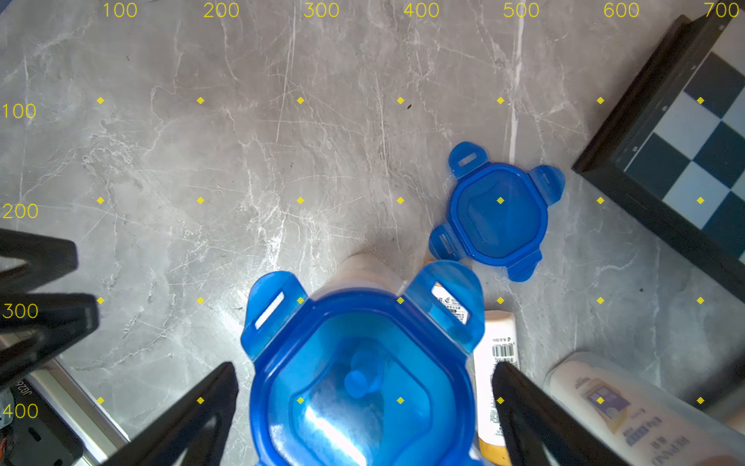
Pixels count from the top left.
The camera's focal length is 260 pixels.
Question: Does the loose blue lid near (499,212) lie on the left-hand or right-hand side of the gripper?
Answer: right

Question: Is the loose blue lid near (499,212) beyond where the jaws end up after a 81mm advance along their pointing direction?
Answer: yes

